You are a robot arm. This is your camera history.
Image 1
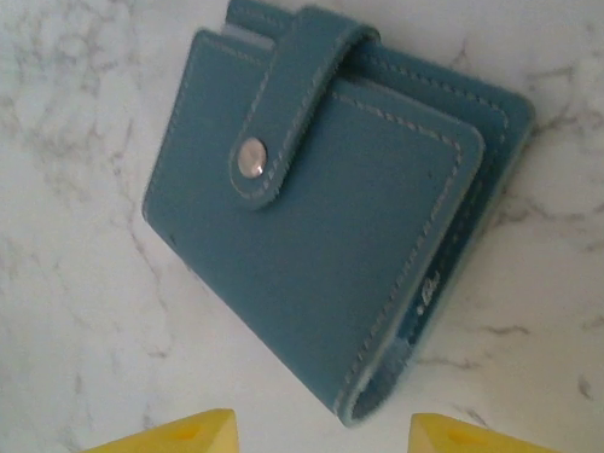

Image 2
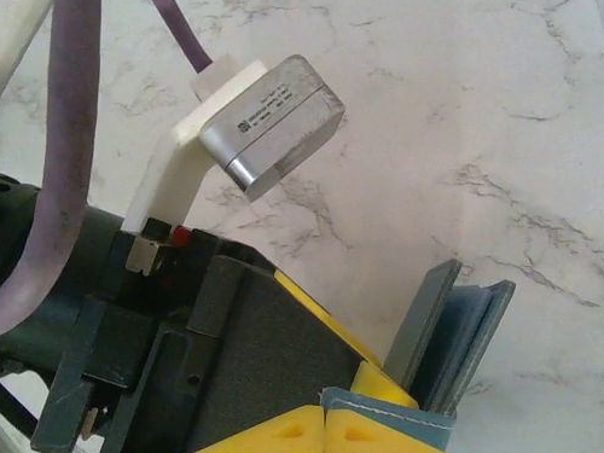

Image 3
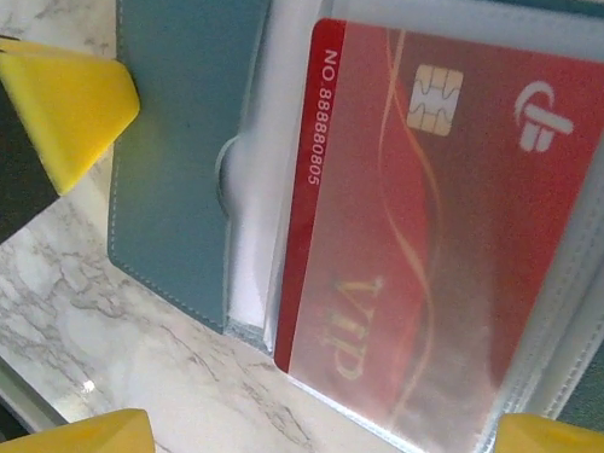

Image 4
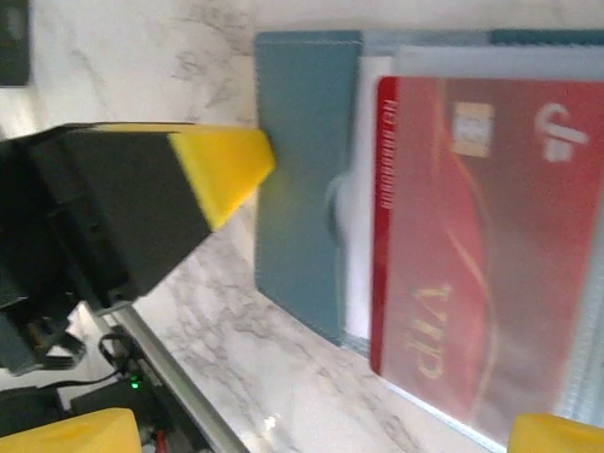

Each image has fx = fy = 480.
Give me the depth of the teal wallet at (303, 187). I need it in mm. 171
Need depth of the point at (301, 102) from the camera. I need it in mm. 164
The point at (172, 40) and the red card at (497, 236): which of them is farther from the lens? point at (172, 40)
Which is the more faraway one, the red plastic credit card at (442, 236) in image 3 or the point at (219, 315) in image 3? point at (219, 315) in image 3
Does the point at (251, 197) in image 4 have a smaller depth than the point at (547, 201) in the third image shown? no
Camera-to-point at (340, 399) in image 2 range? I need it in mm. 109
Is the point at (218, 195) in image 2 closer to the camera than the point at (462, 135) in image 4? no
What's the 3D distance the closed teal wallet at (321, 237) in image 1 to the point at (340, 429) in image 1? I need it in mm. 58
